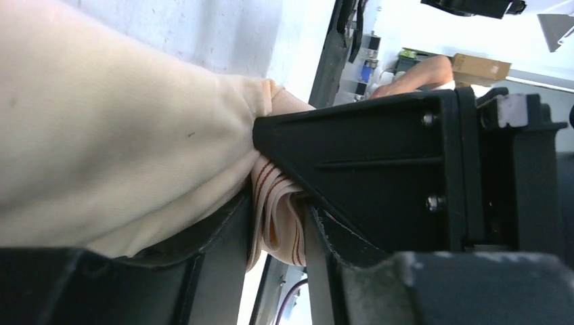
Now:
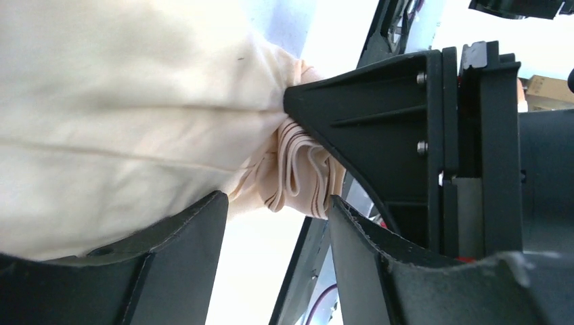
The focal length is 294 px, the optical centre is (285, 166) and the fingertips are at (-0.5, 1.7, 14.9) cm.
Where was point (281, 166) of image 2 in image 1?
[260, 219]
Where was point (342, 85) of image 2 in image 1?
[328, 120]
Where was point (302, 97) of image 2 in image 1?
[277, 132]
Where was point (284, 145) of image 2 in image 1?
[264, 193]
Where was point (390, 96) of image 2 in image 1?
[388, 138]
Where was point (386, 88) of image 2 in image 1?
[382, 127]
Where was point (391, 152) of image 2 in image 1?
[395, 205]
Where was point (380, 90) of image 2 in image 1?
[376, 129]
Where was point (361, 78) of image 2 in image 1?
[351, 114]
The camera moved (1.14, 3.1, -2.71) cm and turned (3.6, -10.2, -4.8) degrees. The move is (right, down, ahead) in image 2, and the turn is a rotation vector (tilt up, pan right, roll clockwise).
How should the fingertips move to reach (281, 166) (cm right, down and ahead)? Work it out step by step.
Same point in image 1: (260, 219)
Lens distortion: small
Without the rotation = (260, 219) rotated by (-3.6, 10.2, 4.8) degrees = (307, 238)
Disparity in y = 238 - 166 = 72 px
Pixels from centre = 238 - 166 = 72 px
Depth = (focal length · move down - pixels from centre · move ahead) / disparity = (294 · 3.1 - 72 · (-2.71)) / 72 = (911.4 - (-195.12)) / 72 = 1106.52 / 72 = 15.4 cm
Right of the camera = (x - centre x) · depth / focal length = (281 - 285) · 15.4 / 294 = -0.2 cm
Down from the camera = (y - centre y) · depth / focal length = (166 - 166) · 15.4 / 294 = 0.0 cm
Offset = (right, down, depth) - fingertips = (-0.2, 0.0, 15.4) - (-0.5, 1.7, 14.9) = (0.3, -1.7, 0.5) cm
Is that point where the fingertips would close? no
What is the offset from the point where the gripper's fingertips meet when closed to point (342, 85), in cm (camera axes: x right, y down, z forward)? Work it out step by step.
Same point in image 1: (328, 120)
Lens distortion: small
Without the rotation = (328, 120) rotated by (-3.6, 10.2, 4.8) degrees = (386, 143)
Disparity in y = 143 - 85 = 58 px
Pixels from centre = 143 - 166 = -23 px
Depth = (focal length · move down - pixels from centre · move ahead) / disparity = (294 · 3.1 - (-23) · (-2.71)) / 58 = (911.4 - 62.33) / 58 = 849.07 / 58 = 14.6 cm
Right of the camera = (x - centre x) · depth / focal length = (342 - 285) · 14.6 / 294 = 2.8 cm
Down from the camera = (y - centre y) · depth / focal length = (85 - 166) · 14.6 / 294 = -4.0 cm
Offset = (right, down, depth) - fingertips = (2.8, -4.0, 14.6) - (-0.5, 1.7, 14.9) = (3.3, -5.7, -0.3) cm
Is that point where the fingertips would close? no
